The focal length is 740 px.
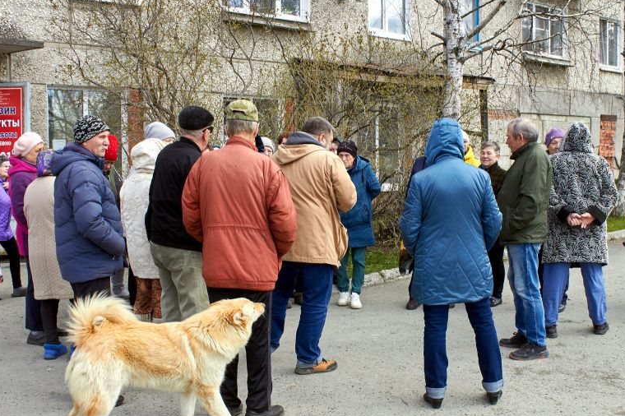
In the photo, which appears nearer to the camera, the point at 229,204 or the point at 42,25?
the point at 229,204

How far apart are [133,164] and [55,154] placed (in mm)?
608

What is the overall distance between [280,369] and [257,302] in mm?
1512

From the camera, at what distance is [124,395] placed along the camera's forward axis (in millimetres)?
5334

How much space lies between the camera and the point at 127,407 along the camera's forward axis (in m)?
5.10

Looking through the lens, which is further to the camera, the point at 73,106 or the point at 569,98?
the point at 569,98

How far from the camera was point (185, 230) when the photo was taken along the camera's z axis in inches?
200

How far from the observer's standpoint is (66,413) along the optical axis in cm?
502

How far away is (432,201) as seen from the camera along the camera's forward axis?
4906 millimetres

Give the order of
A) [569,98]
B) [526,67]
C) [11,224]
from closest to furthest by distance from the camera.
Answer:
[11,224] → [526,67] → [569,98]

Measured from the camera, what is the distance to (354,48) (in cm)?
1184

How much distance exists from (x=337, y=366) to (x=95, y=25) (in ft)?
28.3

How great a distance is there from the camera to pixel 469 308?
5024 mm

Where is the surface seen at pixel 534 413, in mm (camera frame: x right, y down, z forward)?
(1489, 1384, 4868)

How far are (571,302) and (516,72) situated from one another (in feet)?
37.7

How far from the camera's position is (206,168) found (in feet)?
15.1

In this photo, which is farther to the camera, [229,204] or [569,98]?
[569,98]

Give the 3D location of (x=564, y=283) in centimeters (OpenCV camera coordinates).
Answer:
(245, 73, 705)

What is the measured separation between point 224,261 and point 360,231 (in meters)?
3.85

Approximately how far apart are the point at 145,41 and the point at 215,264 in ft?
25.2

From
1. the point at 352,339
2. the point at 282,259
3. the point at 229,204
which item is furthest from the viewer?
the point at 352,339

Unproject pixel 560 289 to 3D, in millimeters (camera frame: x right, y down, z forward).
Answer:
(2337, 771, 6846)

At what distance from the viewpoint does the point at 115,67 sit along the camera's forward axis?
11442 millimetres
